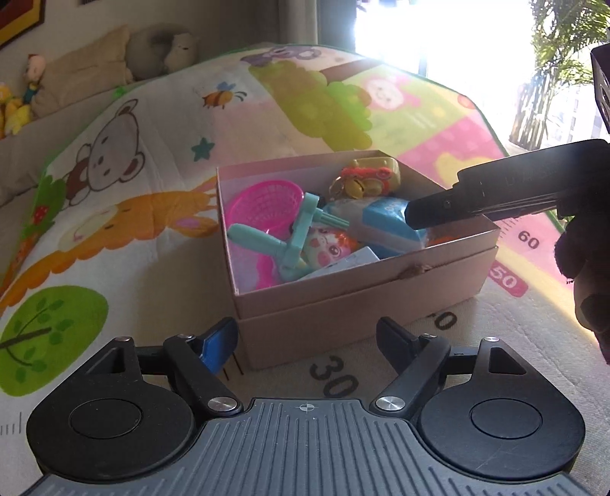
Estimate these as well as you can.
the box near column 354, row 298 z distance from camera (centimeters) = 15
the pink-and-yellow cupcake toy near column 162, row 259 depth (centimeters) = no pink-and-yellow cupcake toy in this image
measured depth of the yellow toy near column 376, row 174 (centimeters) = 27
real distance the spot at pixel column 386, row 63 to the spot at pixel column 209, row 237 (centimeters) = 49
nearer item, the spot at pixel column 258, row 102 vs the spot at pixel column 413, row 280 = spot at pixel column 413, row 280
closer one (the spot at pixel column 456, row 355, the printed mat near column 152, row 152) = spot at pixel column 456, row 355
